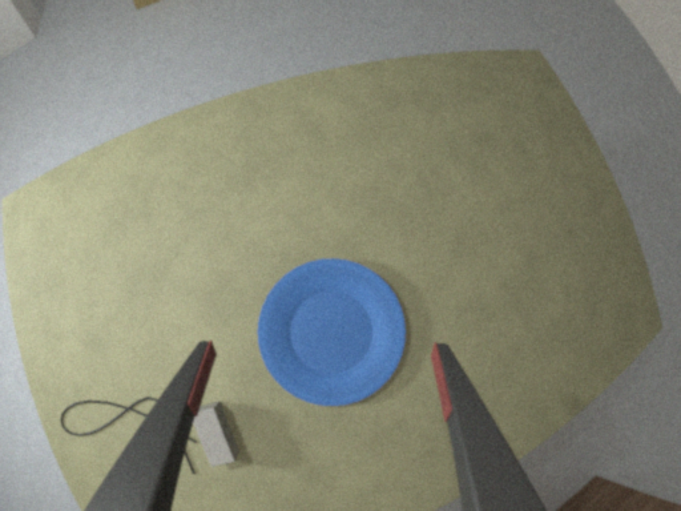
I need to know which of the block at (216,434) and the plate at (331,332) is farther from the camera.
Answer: the plate
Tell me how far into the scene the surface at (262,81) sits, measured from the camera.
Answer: around 51 inches
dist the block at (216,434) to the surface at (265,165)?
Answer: around 14 inches
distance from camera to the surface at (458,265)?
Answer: around 18 inches
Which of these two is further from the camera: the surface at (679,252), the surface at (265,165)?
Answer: the surface at (679,252)
